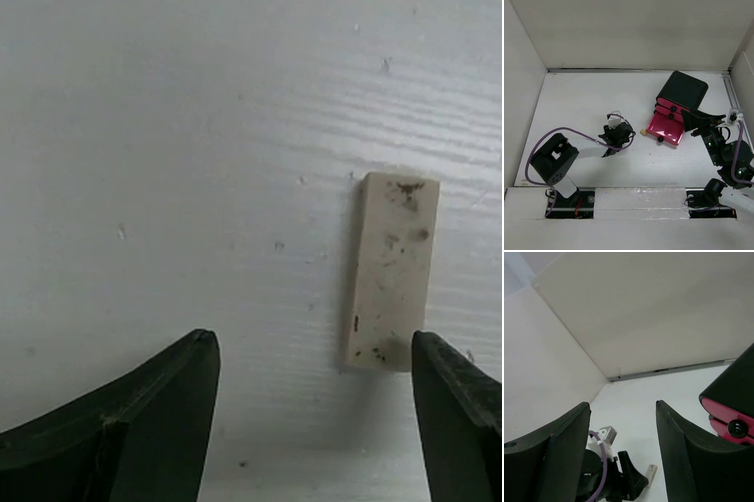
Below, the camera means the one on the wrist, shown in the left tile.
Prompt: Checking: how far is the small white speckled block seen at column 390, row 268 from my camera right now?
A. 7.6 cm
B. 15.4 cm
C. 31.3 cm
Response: B. 15.4 cm

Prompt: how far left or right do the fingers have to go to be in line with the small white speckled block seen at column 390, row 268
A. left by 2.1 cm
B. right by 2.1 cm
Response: B. right by 2.1 cm

